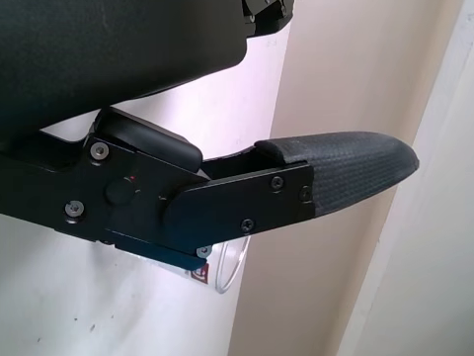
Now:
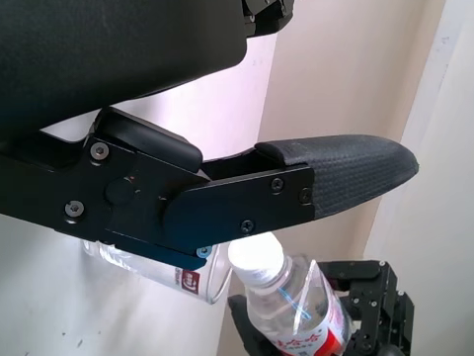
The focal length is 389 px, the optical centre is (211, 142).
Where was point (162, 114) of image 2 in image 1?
[173, 99]
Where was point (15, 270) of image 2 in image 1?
[25, 259]
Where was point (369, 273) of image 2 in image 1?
moved
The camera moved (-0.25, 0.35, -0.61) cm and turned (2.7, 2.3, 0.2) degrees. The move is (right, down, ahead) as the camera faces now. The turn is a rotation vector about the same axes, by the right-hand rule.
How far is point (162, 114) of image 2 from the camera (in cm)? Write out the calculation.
In image 1: (173, 99)
Lens distortion: small
Without the rotation = (173, 99) rotated by (-2.7, -2.3, -0.2) degrees = (157, 117)
Shift in x = 157 − 162 = -5 px, too small to triangulate
Depth ≈ 30.3 cm
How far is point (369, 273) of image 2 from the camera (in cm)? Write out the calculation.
In image 1: it moved, so can't triangulate
Depth ≈ 30.1 cm
